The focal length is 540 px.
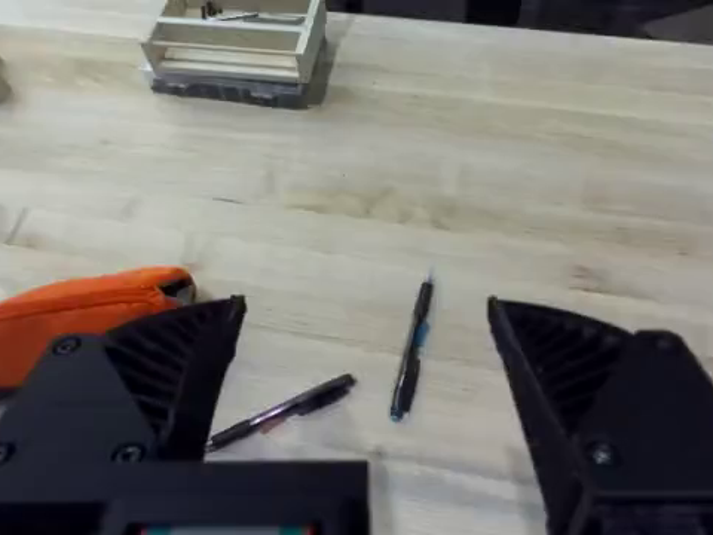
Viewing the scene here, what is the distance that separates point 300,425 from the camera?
1.513 feet

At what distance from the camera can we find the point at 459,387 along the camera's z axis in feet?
1.538

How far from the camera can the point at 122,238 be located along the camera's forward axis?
56.0cm

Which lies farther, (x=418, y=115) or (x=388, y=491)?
(x=418, y=115)

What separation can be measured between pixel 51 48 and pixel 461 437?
0.696m

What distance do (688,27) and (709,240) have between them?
1500 millimetres

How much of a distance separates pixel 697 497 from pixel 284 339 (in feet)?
1.378

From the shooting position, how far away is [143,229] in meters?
0.564

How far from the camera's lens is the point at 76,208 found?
581 millimetres

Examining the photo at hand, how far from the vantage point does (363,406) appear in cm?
46.6

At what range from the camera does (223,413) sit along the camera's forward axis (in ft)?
1.542

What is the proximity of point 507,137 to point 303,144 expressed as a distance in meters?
0.226

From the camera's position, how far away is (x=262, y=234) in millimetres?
553

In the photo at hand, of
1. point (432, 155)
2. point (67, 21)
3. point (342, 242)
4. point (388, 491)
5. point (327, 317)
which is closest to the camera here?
point (388, 491)

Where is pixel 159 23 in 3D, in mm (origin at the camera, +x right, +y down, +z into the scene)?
(-217, -271, 598)

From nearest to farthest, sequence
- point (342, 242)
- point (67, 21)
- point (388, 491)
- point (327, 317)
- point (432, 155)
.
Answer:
point (388, 491)
point (327, 317)
point (342, 242)
point (432, 155)
point (67, 21)

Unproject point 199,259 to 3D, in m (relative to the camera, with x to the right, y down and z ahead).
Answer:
(-0.156, -0.008, 0.544)

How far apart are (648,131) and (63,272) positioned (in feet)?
2.078

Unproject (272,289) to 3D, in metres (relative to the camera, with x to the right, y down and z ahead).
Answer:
(-0.080, 0.021, 0.523)

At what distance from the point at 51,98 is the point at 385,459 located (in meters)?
0.579

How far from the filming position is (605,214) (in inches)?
21.39

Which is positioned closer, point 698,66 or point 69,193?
point 69,193

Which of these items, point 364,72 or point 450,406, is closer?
point 450,406
